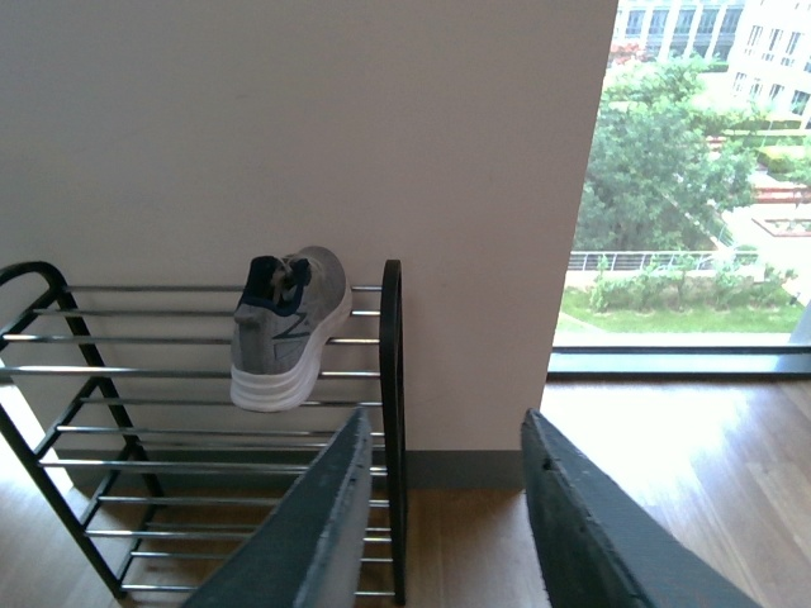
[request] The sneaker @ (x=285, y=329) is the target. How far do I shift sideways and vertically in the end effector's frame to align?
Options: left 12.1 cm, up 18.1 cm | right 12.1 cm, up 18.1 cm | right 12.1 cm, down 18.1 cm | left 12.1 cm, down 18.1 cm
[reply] left 12.1 cm, down 18.1 cm
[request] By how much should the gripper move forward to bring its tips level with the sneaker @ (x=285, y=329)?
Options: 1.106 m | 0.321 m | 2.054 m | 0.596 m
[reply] 0.321 m
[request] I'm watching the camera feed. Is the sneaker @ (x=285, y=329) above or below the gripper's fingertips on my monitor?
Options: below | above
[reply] above
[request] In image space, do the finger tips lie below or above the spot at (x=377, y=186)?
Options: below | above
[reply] below
